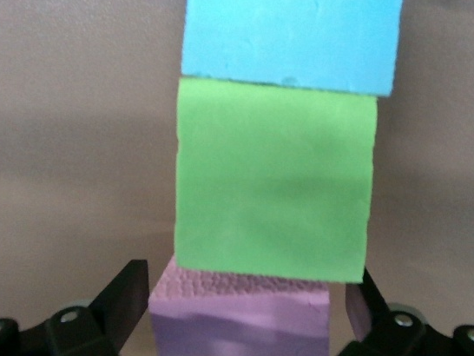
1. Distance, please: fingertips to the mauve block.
About 5.3 centimeters
